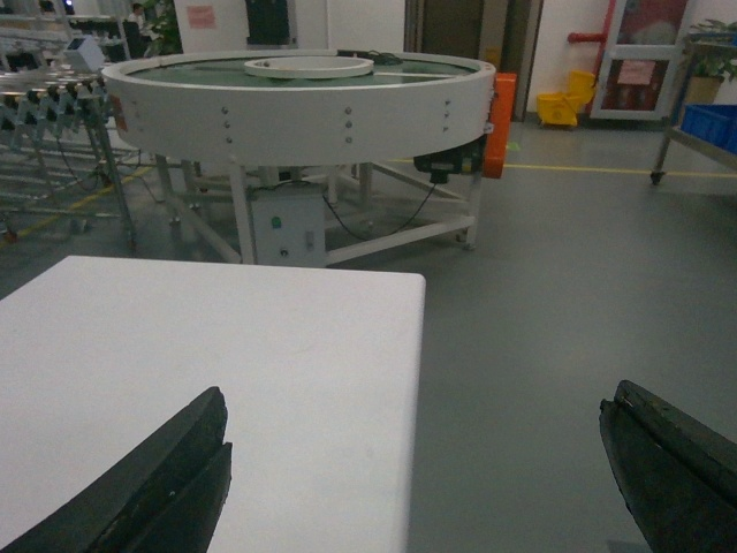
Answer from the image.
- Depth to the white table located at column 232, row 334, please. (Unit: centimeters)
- Close to 48.1 cm.
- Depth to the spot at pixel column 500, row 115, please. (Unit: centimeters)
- Close to 195.7 cm.
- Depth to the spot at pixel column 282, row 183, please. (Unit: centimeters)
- Close to 171.5 cm.
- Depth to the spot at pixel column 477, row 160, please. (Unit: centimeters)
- Close to 198.7 cm.
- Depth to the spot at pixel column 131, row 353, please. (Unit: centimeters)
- Close to 45.5 cm.
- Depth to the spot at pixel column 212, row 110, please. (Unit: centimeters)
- Close to 144.3 cm.
